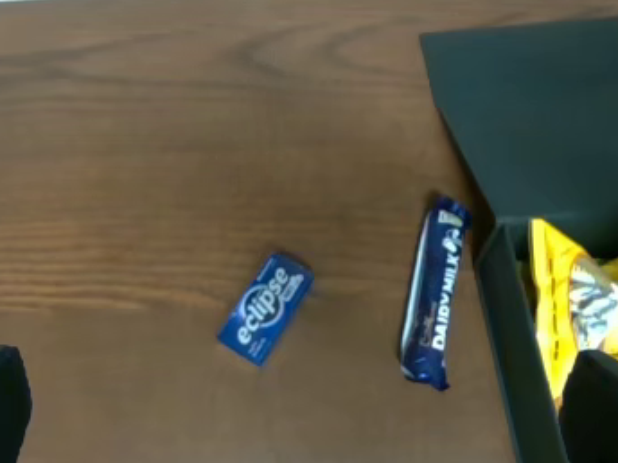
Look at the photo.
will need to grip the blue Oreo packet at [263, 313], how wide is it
about 0.038 meters
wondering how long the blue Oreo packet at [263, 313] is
about 0.078 meters
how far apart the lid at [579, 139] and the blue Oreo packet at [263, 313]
about 0.288 meters
